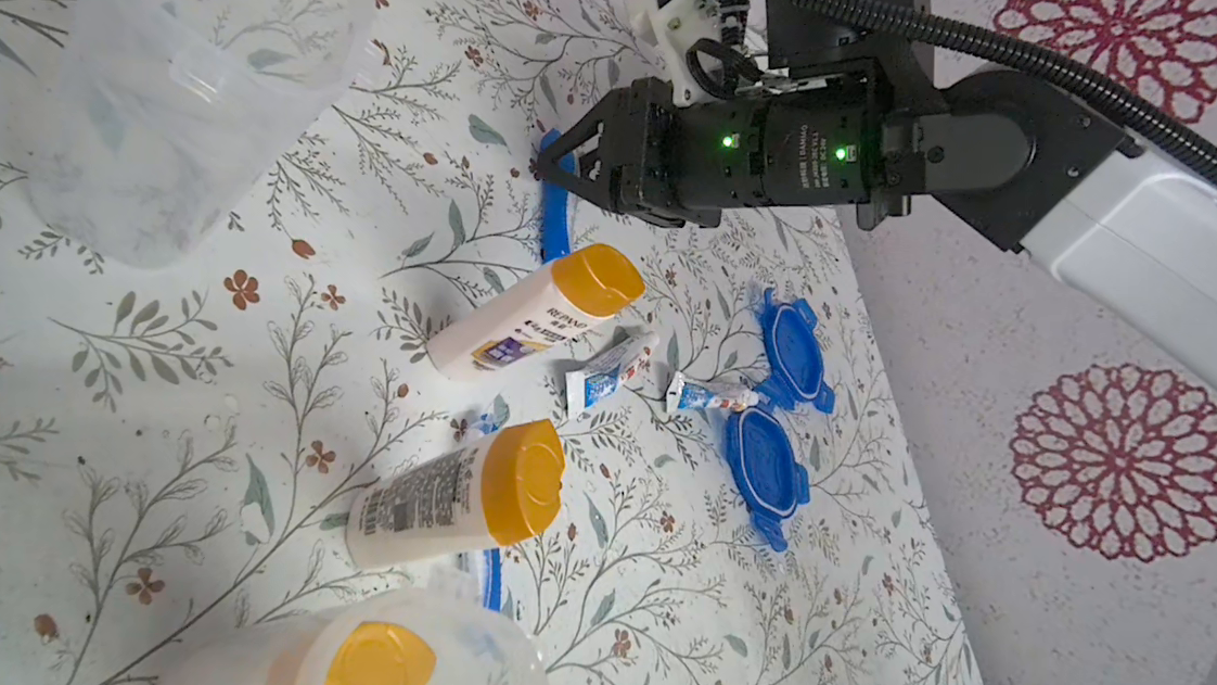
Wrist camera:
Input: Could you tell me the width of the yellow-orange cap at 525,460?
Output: about 0.029 m
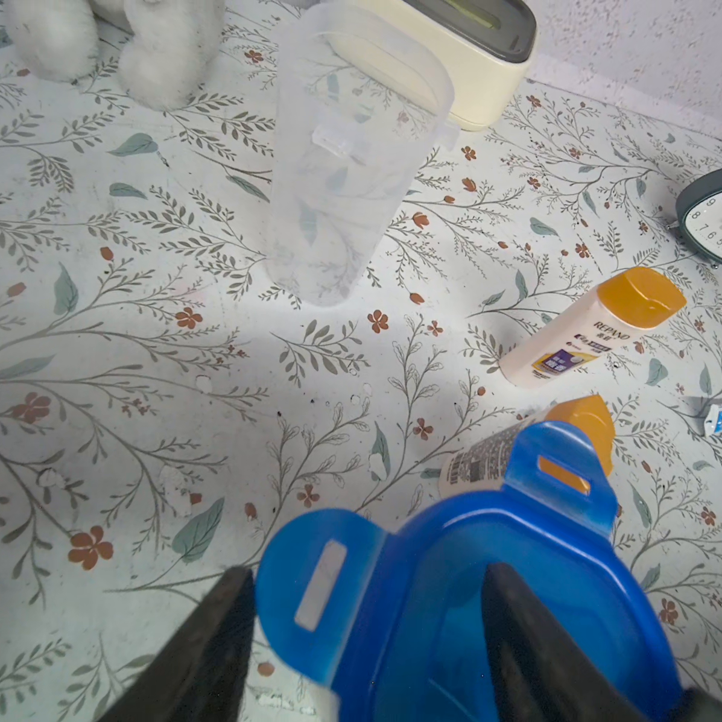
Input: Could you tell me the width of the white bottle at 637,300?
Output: about 0.034 m
